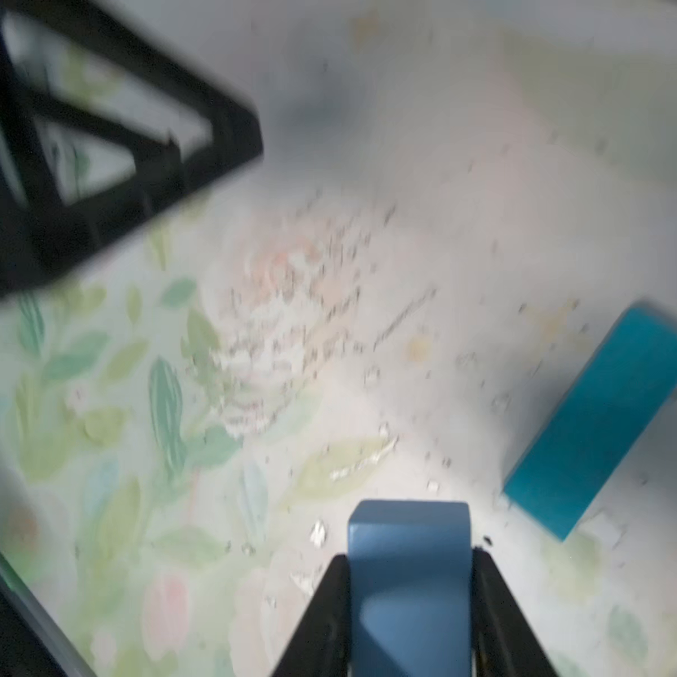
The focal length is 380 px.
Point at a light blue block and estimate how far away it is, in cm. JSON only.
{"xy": [408, 539], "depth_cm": 8.2}
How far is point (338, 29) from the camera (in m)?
0.218
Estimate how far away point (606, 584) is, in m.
0.157
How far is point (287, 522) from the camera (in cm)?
19.4
